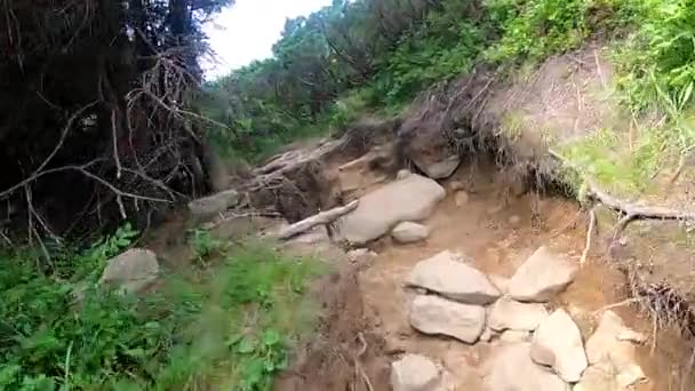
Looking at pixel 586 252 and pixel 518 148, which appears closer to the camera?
pixel 586 252

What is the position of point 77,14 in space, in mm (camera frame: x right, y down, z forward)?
(-1797, -1204, 4094)

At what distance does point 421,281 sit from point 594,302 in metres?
1.13

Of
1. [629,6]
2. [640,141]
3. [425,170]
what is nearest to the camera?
[640,141]

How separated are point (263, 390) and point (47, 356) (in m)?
0.98

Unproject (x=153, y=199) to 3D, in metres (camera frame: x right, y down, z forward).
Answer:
(-1.35, 0.03, 4.29)

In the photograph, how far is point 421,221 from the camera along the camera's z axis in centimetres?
488

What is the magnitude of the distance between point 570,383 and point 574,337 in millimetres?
267

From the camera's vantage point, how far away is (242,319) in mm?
3248

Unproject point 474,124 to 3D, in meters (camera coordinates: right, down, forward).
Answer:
(0.99, -0.56, 4.79)

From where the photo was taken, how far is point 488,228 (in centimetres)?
462

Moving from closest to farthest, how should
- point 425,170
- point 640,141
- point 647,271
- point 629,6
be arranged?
point 647,271
point 640,141
point 629,6
point 425,170

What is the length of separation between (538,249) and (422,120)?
170cm

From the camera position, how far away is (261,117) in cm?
694

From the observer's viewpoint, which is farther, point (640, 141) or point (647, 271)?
point (640, 141)

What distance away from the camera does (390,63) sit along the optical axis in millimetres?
6145

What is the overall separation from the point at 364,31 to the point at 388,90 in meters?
1.07

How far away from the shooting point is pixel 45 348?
2.77 meters

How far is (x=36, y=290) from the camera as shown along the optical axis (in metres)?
3.31

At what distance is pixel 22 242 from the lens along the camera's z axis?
165 inches

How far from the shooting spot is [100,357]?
2.81 m

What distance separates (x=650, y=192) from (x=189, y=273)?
266 centimetres

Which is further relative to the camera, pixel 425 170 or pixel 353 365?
pixel 425 170
